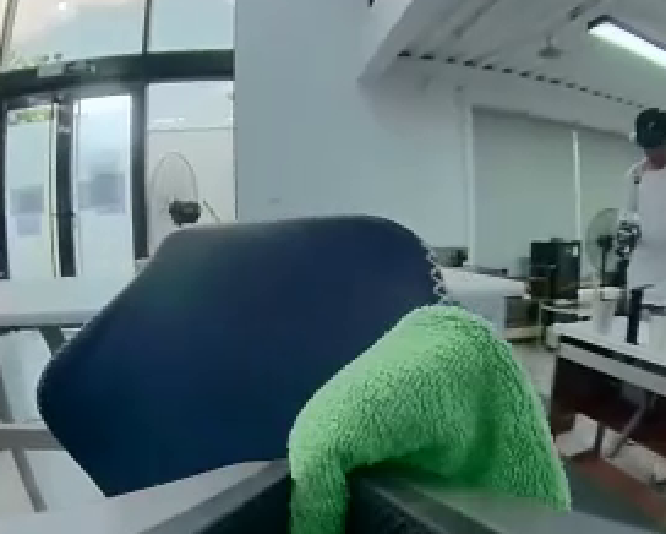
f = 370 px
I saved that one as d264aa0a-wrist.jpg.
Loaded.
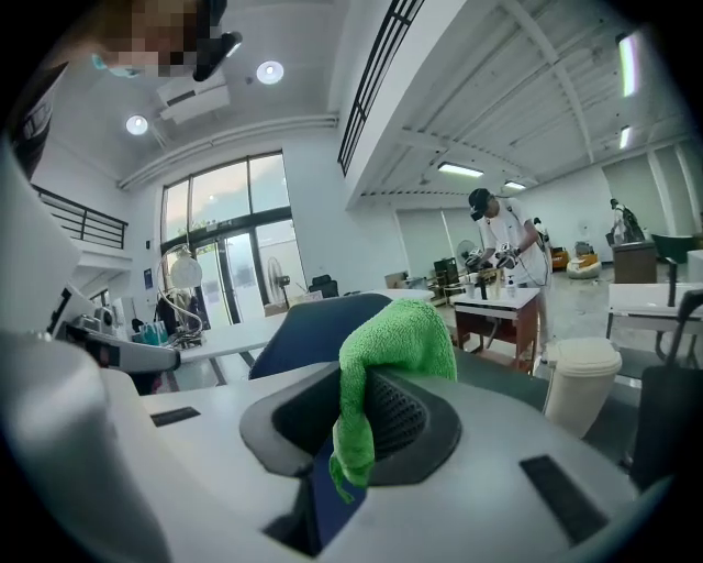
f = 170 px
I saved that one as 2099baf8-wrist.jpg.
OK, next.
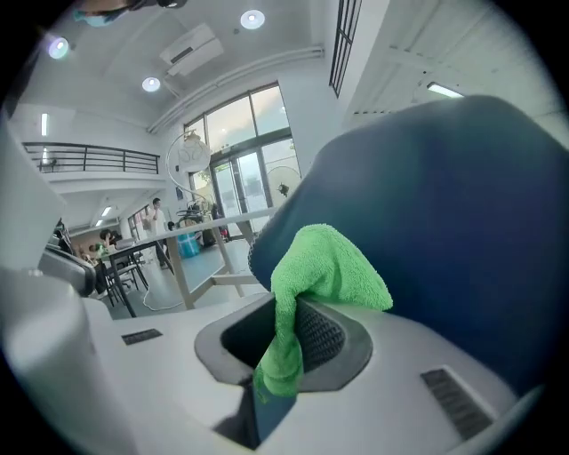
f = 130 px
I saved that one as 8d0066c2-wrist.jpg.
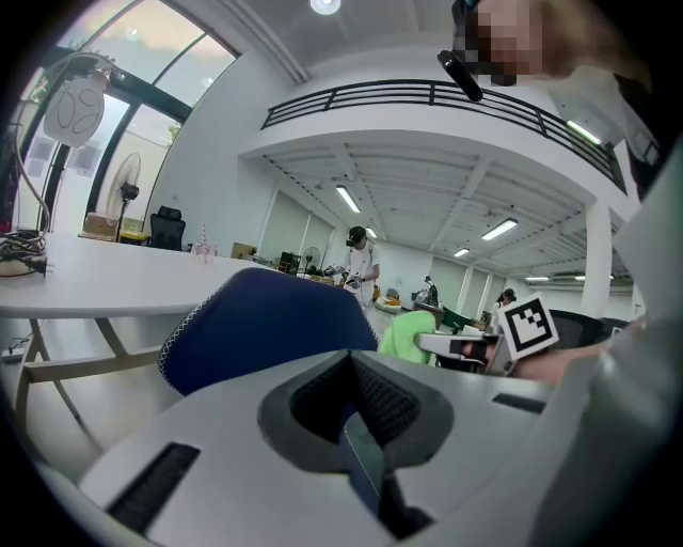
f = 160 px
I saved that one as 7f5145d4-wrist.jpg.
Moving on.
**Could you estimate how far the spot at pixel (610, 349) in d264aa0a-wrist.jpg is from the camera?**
1.03 metres

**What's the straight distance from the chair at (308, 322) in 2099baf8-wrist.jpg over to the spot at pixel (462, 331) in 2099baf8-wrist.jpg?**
1.51 metres

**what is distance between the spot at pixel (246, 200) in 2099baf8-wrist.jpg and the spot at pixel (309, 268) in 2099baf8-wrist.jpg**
2.26 metres

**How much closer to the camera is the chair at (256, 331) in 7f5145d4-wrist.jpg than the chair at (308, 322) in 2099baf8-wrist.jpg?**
0.09 metres

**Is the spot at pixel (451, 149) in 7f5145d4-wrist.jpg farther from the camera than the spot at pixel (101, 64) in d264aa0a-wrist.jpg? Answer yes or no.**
no

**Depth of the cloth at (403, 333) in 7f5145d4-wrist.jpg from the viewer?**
0.25 metres

